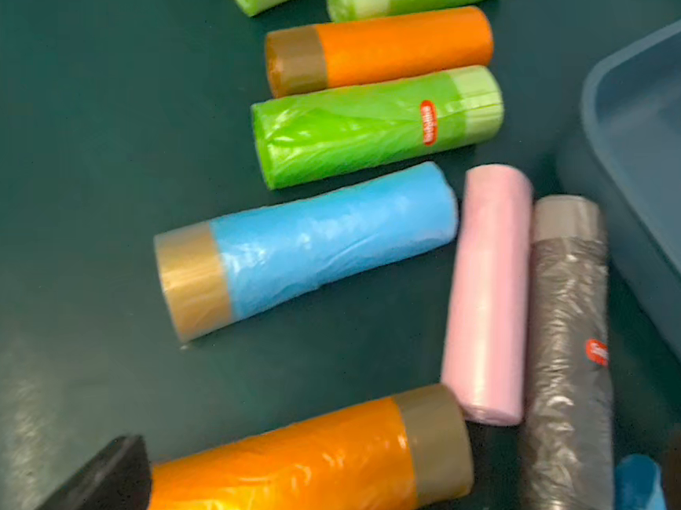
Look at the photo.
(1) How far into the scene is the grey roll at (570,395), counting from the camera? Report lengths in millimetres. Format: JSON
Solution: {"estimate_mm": 258}
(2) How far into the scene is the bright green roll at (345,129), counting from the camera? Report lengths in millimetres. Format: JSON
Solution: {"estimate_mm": 300}
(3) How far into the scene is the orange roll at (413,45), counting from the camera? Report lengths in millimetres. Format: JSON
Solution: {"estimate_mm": 349}
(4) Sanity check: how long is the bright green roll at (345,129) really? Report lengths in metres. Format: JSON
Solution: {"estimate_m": 0.154}
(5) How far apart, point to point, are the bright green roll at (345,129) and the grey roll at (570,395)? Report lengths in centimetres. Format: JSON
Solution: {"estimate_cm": 17.3}
